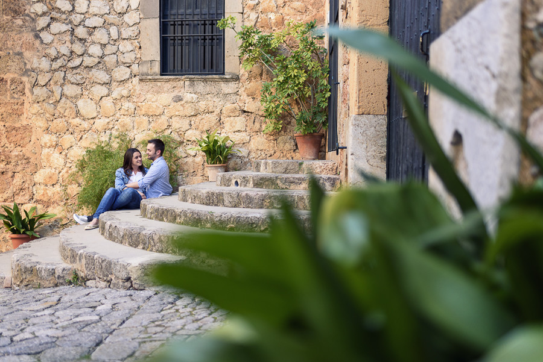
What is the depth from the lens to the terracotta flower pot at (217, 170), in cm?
660.2
